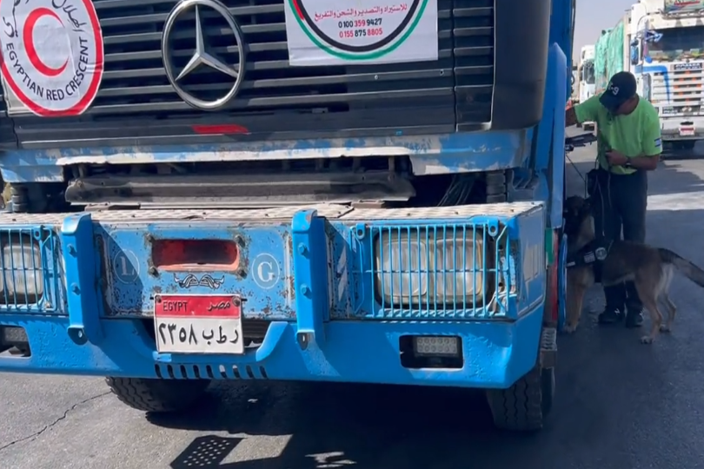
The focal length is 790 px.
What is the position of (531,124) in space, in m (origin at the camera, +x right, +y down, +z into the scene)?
(0.73, -0.45, 3.22)

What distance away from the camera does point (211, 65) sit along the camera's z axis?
3148mm

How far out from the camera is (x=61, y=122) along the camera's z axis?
11.5ft

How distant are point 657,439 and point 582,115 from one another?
9.75 feet

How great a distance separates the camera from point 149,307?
3.12 m

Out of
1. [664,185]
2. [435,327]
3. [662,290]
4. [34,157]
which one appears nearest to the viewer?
[435,327]

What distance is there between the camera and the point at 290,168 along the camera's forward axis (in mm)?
3406

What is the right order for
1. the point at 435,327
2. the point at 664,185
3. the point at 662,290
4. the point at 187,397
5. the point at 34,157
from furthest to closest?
the point at 664,185 > the point at 662,290 > the point at 187,397 > the point at 34,157 > the point at 435,327

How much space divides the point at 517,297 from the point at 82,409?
120 inches

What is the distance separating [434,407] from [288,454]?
90 cm

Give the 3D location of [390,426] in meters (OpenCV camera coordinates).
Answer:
(0.20, 1.02, 4.18)

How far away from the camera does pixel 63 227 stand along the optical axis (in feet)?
10.1

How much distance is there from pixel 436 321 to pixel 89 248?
4.54 feet

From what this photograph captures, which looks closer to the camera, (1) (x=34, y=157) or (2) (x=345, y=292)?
(2) (x=345, y=292)

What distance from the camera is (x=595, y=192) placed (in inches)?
251

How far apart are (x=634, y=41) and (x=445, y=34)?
1533cm

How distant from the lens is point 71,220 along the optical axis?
3.08 metres

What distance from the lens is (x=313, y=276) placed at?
9.45ft

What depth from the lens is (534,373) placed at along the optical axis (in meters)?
3.57

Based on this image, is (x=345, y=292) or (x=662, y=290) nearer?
(x=345, y=292)

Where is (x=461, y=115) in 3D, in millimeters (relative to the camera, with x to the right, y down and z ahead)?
(425, -462, 3082)

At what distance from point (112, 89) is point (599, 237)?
4.03 meters
